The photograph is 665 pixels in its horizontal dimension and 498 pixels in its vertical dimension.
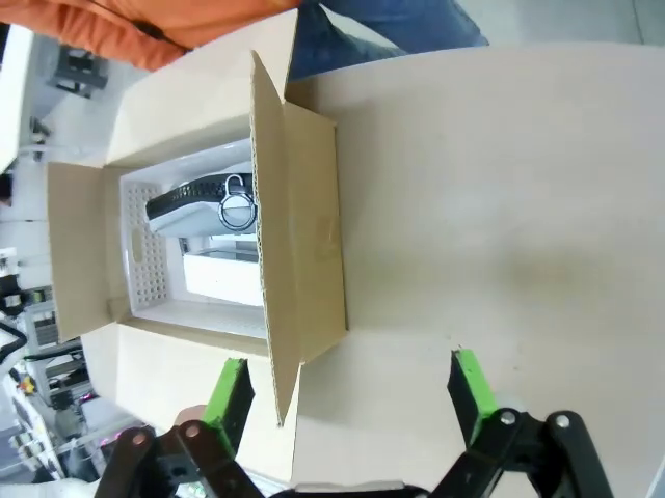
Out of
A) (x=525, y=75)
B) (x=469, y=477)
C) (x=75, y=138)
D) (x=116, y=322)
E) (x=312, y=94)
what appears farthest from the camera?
(x=75, y=138)

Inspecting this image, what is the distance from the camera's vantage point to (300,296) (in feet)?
1.032

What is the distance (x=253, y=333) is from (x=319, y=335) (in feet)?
0.300

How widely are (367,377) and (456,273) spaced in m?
0.149

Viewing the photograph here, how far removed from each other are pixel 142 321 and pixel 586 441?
21.05 inches

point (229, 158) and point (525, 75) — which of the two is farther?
point (229, 158)

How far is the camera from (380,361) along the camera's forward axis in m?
0.390

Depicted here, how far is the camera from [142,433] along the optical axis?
0.090m

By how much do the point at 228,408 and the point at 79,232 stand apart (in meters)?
0.510

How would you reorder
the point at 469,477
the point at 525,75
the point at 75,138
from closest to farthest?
the point at 469,477 < the point at 525,75 < the point at 75,138

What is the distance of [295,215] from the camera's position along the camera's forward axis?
1.016 feet

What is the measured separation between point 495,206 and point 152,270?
18.24 inches

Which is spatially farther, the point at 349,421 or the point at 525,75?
the point at 349,421

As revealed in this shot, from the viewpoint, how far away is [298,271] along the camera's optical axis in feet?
1.026

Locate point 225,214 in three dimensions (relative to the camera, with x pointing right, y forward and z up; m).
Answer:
(-0.110, 0.373, 0.046)

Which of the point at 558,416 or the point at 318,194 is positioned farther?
the point at 318,194

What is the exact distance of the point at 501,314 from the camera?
34.4 centimetres

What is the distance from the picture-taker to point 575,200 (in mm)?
307

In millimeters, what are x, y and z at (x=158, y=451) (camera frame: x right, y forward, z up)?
(-49, 88, -54)

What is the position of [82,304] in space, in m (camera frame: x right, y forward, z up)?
(-0.379, 0.477, -0.069)

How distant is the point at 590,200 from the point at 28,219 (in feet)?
10.012

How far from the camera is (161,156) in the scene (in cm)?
43.1

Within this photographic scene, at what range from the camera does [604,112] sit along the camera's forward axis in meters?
0.284
